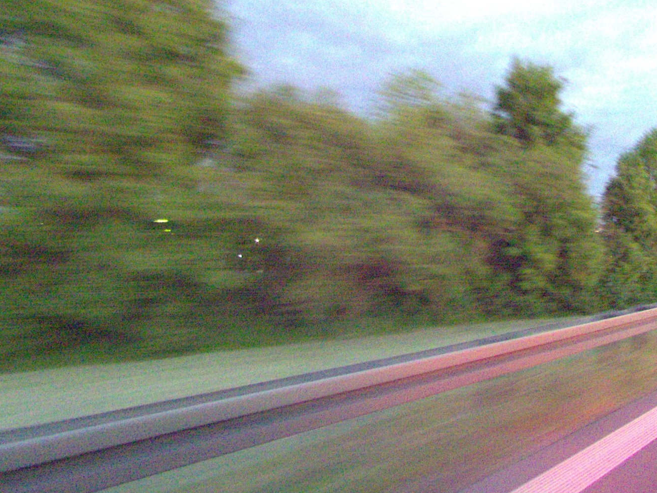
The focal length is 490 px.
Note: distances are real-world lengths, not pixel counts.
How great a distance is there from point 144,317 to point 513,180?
405 inches

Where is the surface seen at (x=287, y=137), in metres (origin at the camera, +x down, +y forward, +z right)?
(-2.50, 11.99, -0.95)

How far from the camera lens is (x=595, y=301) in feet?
55.9

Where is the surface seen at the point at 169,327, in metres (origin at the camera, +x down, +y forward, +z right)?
(1.89, 12.41, -3.81)

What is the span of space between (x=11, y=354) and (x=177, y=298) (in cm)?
381

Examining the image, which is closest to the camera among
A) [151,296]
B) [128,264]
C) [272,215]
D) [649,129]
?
[128,264]

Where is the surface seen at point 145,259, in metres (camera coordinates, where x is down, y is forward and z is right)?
(0.25, 10.21, -3.59)

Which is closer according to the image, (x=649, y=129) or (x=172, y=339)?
(x=172, y=339)

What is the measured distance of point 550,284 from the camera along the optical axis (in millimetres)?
16249

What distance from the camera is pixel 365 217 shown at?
11.3 metres

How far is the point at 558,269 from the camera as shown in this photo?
15.6 meters

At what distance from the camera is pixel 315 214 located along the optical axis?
1228 cm

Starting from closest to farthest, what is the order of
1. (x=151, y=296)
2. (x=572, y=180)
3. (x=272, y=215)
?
(x=272, y=215), (x=151, y=296), (x=572, y=180)

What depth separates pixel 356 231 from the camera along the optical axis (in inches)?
470

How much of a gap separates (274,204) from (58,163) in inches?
177

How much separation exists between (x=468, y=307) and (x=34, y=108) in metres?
12.3

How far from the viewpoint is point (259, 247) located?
13.3 metres

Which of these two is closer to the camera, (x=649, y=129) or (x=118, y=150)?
(x=118, y=150)

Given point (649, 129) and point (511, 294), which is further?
point (649, 129)

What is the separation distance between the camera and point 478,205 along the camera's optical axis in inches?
512

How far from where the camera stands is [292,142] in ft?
46.2

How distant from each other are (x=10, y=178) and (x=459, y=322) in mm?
11728

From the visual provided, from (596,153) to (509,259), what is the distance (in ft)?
13.8
